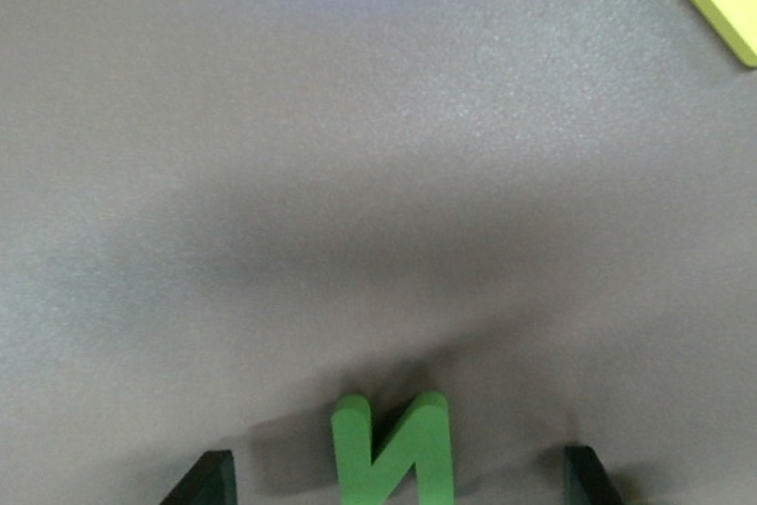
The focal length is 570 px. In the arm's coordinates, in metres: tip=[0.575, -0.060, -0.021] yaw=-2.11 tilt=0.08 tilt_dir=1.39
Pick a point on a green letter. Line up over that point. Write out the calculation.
Green letter: at (420, 440)
Where the gripper would land: (400, 458)
Error right in the picture ≈ 0.009 m
Error up in the picture ≈ 0.017 m
Picture right, in the arm's axes = (cos(yaw), sin(yaw)) = (cos(-2.11), sin(-2.11)) = (-0.513, -0.858)
Picture up, in the arm's axes = (-sin(yaw), cos(yaw)) = (0.858, -0.513)
Move = error right × picture right + error up × picture up = 0.009 × (-0.513, -0.858) + 0.017 × (0.858, -0.513) = (0.010, -0.016) m
Goal = tip + move = (0.575, -0.060) + (0.010, -0.016) = (0.585, -0.076) m
Distance to move = √(0.010² + (-0.016)²) = 0.019 m
Lined up before the move (within 0.02 m)? 0.019 < 0.02, so yes
